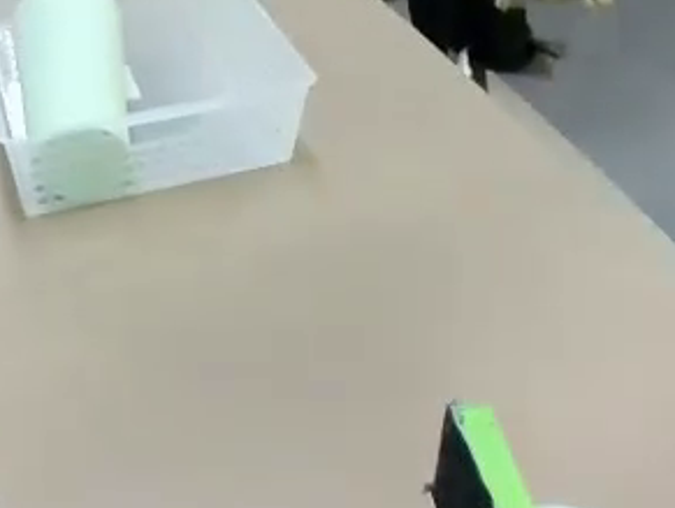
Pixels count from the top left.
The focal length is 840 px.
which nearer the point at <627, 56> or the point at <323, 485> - the point at <323, 485>
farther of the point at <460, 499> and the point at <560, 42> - the point at <560, 42>
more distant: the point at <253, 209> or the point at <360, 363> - the point at <253, 209>
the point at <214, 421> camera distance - 41.8cm
